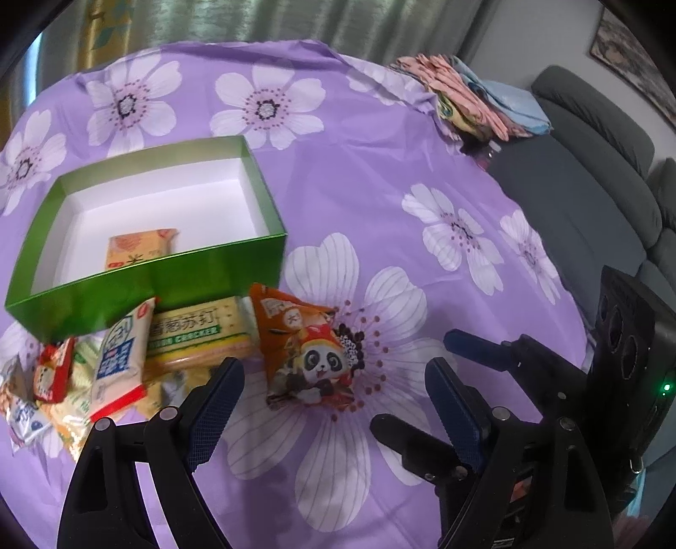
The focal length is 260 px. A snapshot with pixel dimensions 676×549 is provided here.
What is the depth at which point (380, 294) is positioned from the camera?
0.250 m

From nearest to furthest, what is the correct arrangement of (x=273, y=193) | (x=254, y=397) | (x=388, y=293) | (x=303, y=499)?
(x=303, y=499) < (x=254, y=397) < (x=388, y=293) < (x=273, y=193)

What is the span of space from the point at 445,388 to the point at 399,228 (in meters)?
0.265

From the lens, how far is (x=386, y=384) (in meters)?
0.200

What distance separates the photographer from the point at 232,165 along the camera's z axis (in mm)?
282

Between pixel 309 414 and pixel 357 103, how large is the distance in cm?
52.8

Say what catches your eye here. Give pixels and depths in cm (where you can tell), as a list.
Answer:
- orange panda snack bag [304, 349]: 14.7 cm
- green cracker pack [199, 334]: 16.0 cm
- small red packet [53, 370]
- blue-and-white packet [120, 358]: 11.2 cm
- grey sofa [590, 178]
- green box [148, 278]: 14.0 cm

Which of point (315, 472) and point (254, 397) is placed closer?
point (315, 472)

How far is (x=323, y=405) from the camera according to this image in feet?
0.573

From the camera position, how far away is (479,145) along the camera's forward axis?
558 mm

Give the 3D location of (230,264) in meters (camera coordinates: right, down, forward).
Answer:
(-0.073, -0.016, 0.169)

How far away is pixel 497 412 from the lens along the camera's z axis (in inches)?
2.58

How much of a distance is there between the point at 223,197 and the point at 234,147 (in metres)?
0.063

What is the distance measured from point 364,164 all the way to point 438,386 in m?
0.399

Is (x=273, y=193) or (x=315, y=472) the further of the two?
(x=273, y=193)

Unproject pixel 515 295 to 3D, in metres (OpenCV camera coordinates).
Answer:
(0.279, 0.013, 0.332)

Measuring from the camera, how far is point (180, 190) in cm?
26.5

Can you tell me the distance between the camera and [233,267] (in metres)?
0.173
